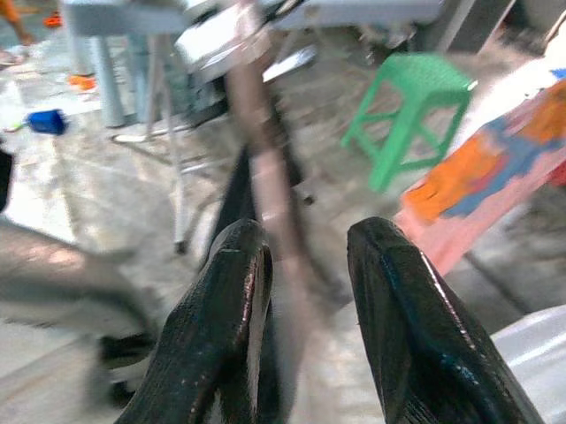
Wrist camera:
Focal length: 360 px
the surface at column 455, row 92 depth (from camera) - 1.206 m.
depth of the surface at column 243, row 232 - 0.083 m.
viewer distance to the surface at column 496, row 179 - 0.670 m.
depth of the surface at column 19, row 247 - 0.395 m.
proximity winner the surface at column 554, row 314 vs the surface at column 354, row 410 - The surface at column 554, row 314.
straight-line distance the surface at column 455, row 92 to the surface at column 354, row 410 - 1.035 m.
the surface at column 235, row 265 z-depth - 0.070 m.
